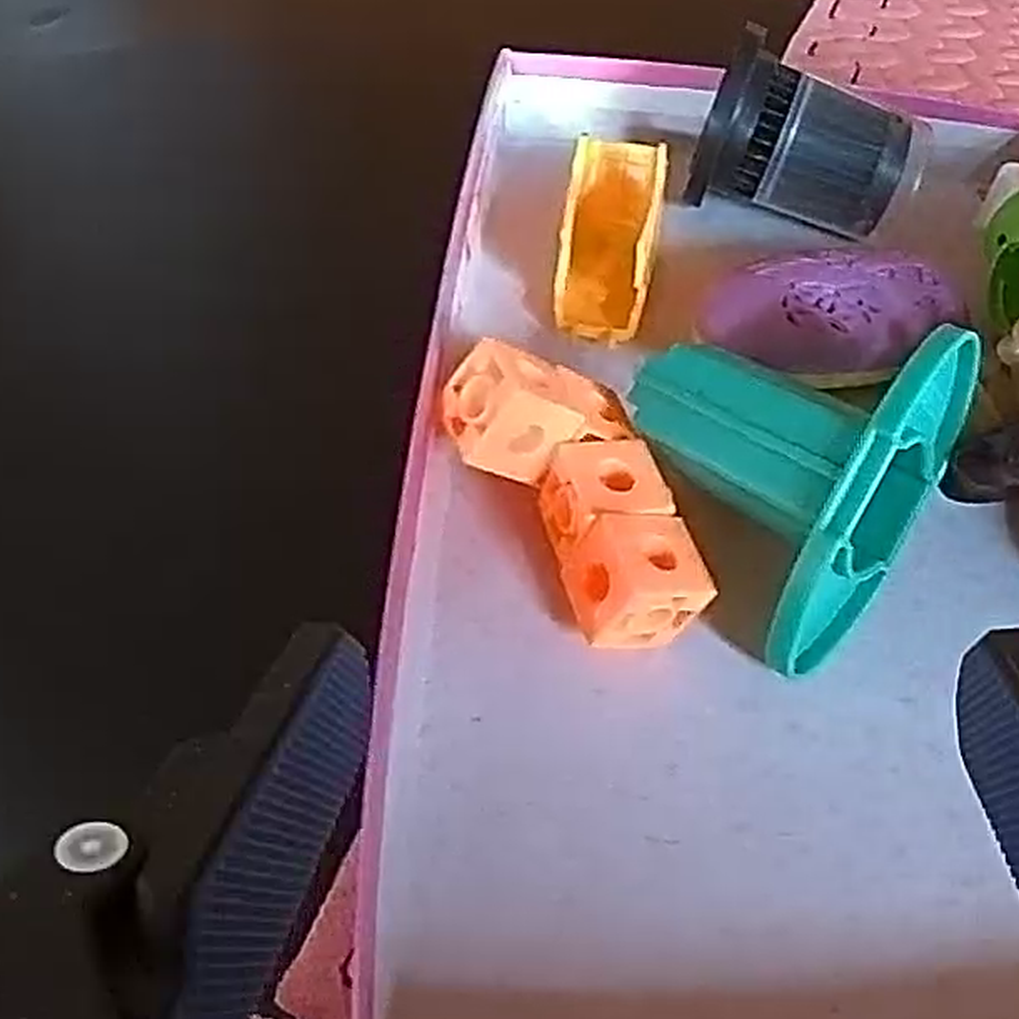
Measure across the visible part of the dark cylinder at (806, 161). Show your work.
Actual size ≈ 5.8 cm
Endpoints: (710, 110), (889, 206)
Apparent size = √((889 - 710)² + (206 - 110)²) = 203 px
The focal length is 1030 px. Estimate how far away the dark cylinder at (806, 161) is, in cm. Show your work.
Depth = focal length × actual size / apparent size = 1030 × 5.8 / 203 = 29.4 cm
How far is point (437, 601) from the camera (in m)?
0.201
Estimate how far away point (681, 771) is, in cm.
18.4
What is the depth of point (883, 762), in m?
0.190
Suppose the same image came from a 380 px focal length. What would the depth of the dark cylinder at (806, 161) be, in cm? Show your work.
Depth = focal length × actual size / apparent size = 380 × 5.8 / 203 = 10.9 cm
